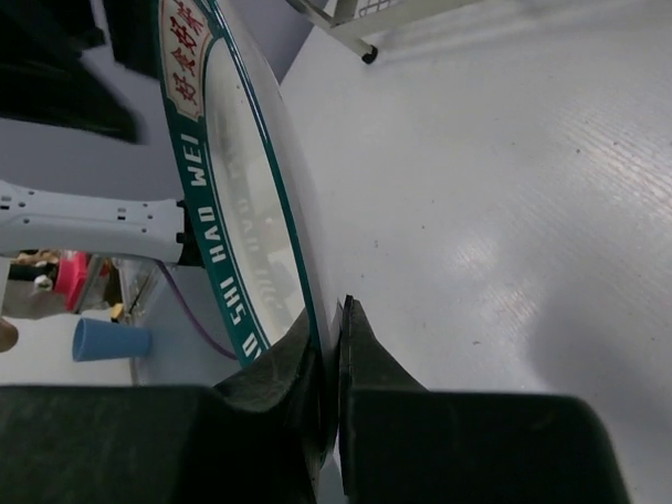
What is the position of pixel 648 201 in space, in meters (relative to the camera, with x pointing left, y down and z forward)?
(-0.222, -0.036, 0.298)

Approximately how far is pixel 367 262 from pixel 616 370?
269mm

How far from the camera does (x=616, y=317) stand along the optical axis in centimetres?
29.9

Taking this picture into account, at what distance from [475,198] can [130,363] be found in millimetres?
892

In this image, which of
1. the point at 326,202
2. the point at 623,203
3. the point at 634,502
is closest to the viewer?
the point at 634,502

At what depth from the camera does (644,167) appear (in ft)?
0.997

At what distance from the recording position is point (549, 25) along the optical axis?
1.255ft

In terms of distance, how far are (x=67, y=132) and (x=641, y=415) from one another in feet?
2.579

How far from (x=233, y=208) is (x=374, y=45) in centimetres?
42.8

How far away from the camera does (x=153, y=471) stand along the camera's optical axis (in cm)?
3.0

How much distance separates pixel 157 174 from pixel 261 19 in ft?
1.063

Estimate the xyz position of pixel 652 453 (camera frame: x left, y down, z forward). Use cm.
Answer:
(-20.3, 13.0, 26.8)

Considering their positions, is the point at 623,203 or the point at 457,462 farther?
the point at 623,203

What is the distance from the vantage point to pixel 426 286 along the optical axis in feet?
1.412

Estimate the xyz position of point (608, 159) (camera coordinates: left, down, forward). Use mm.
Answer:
(-209, -71, 323)

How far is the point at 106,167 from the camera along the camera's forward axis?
739 mm

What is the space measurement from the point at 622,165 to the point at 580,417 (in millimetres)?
353

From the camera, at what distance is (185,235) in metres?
0.514

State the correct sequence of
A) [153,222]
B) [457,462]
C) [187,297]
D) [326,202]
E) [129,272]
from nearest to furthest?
[457,462] < [153,222] < [326,202] < [187,297] < [129,272]

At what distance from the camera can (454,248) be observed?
41.4 cm

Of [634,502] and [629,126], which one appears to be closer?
[634,502]

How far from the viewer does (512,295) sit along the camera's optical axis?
0.360 meters
